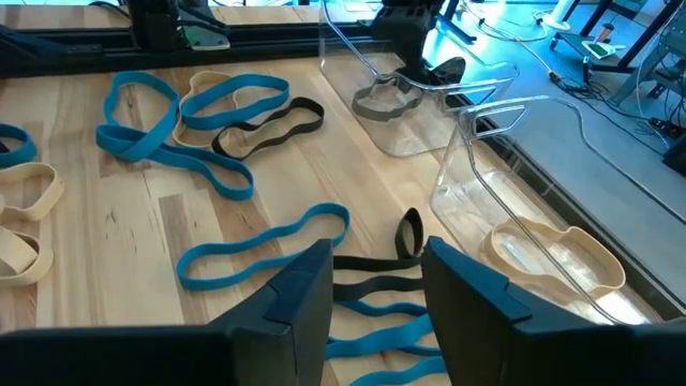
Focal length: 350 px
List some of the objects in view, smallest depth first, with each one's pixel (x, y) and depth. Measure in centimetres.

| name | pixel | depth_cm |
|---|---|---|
| beige rubber band | [24, 260] | 24.2 |
| blue rubber band | [407, 335] | 26.2 |
| blue rubber band | [360, 307] | 28.0 |
| beige rubber band | [45, 203] | 28.4 |
| blue rubber band | [25, 153] | 31.1 |
| black rubber band | [405, 260] | 31.3 |
| blue rubber band | [130, 145] | 32.9 |
| beige rubber band | [564, 293] | 33.0 |
| clear plastic bin | [522, 188] | 42.7 |
| beige rubber band | [204, 77] | 44.2 |
| black rubber band | [302, 102] | 44.5 |
| black rubber band | [383, 116] | 45.3 |
| clear plastic bin | [328, 49] | 48.3 |

